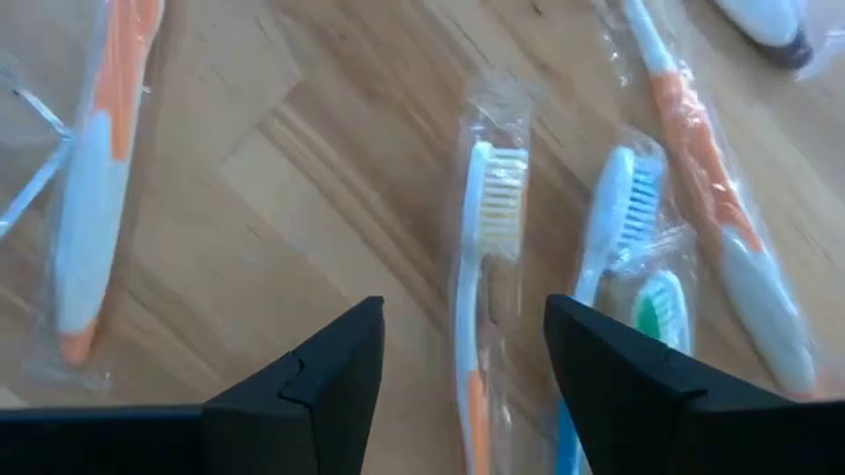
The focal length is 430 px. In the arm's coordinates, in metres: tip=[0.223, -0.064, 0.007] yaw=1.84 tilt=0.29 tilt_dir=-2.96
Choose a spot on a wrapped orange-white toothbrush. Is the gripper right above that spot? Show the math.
Wrapped orange-white toothbrush: pixel (478, 264)
Where the gripper would land: (466, 296)
Error right in the image ≈ 0.004 m
Error up in the image ≈ 0.009 m
Image right, in the arm's axes = (cos(yaw), sin(yaw)) = (cos(1.84), sin(1.84)) = (-0.266, 0.964)
Image up, in the arm's axes = (-sin(yaw), cos(yaw)) = (-0.964, -0.266)
Move = error right * image right + error up * image up = 0.004 * (-0.266, 0.964) + 0.009 * (-0.964, -0.266) = (-0.010, 0.001) m
Target = tip + move = (0.223, -0.064) + (-0.010, 0.001) = (0.213, -0.063) m
Distance to move = sqrt((-0.010)^2 + 0.001^2) = 0.010 m
Lined up (within 0.02 m)? 0.010 < 0.02, so yes
